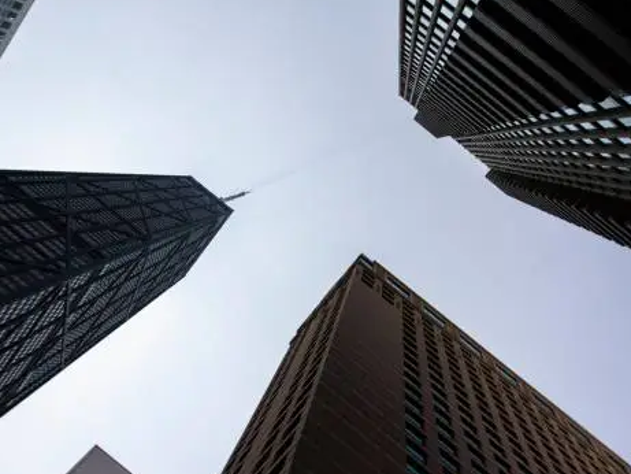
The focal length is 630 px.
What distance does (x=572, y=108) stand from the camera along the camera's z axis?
4182 centimetres

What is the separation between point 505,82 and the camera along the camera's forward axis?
162 ft

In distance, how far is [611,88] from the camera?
33326mm

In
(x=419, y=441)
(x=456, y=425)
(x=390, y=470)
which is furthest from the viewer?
(x=456, y=425)

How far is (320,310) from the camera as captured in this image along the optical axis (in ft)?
243

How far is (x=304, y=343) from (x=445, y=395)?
14.8 metres

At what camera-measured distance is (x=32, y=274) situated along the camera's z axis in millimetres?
76596

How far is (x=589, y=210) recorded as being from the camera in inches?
2486

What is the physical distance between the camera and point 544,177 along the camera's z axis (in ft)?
253

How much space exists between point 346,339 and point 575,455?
37.0 m

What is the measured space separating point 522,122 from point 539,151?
7747 mm

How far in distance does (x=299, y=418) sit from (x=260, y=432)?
29.8 feet

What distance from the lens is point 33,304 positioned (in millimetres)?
77527

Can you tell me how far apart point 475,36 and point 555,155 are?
17.2 meters

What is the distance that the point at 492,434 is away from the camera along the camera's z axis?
171ft

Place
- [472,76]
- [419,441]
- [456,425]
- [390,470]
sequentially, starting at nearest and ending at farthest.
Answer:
[390,470], [419,441], [456,425], [472,76]

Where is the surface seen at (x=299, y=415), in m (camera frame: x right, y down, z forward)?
(-0.92, 10.00, 35.10)

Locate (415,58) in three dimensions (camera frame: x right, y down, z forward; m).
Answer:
(12.24, -21.87, 77.83)

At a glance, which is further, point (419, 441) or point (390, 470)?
point (419, 441)

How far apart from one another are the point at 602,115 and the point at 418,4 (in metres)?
25.9

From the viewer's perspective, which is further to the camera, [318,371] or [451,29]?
[451,29]

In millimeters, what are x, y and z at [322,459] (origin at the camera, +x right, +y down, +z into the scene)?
(322, 10458, 29466)
